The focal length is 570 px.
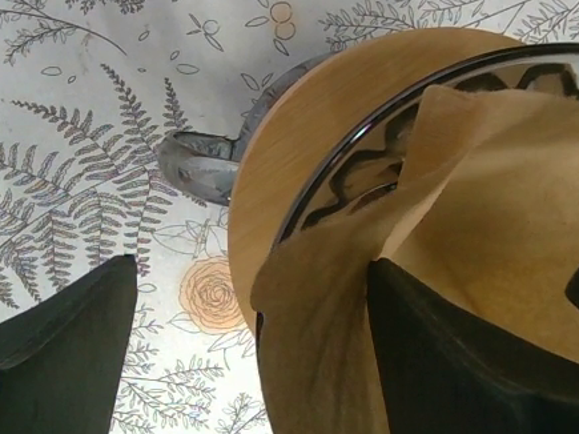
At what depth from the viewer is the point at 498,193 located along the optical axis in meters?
0.140

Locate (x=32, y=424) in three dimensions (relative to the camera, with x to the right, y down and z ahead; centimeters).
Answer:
(-3.7, 3.0, 8.2)

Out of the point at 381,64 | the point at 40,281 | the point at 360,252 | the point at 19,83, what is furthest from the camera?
the point at 40,281

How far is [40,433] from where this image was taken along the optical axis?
0.085 meters

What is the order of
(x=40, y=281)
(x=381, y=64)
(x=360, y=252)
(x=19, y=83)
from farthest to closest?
(x=40, y=281), (x=19, y=83), (x=381, y=64), (x=360, y=252)

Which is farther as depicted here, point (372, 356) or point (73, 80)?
point (73, 80)

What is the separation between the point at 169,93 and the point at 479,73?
0.174m

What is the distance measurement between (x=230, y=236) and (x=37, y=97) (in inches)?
5.47

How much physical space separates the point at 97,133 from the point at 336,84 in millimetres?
141

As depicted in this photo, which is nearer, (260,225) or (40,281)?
(260,225)

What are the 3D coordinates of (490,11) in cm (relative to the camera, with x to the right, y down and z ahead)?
(9.1, -9.3, 25.9)

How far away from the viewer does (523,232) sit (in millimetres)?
147

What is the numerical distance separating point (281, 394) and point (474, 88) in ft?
0.219

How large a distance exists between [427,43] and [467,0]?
0.123 metres

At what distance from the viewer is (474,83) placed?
0.351 feet

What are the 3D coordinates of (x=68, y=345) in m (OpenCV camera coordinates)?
(-0.038, 0.022, 0.097)

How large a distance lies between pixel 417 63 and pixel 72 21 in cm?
16.0

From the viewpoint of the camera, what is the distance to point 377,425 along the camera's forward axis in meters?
0.131

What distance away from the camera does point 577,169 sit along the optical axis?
0.126m

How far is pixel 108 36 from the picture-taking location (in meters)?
0.243

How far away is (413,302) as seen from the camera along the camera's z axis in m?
0.111

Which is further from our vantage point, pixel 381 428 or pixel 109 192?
pixel 109 192

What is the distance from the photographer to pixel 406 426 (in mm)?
114
